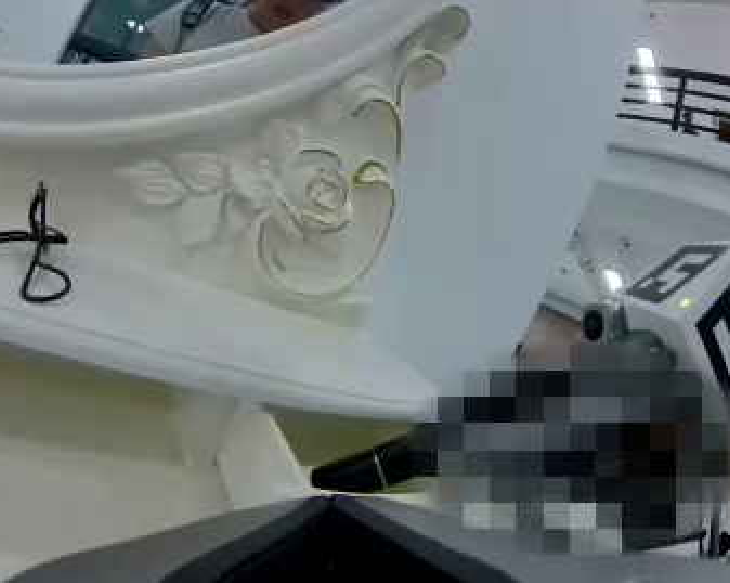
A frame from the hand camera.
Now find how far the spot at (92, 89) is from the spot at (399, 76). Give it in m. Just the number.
0.229

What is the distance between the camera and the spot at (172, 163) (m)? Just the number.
0.194

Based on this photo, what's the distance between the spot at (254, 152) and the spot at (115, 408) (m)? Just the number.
0.203

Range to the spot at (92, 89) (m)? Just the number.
0.140

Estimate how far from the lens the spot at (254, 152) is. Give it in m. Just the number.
0.224

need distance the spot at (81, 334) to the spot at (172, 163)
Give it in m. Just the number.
0.143

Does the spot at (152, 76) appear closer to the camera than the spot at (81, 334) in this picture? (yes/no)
no

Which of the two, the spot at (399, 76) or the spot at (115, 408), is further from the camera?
spot at (399, 76)

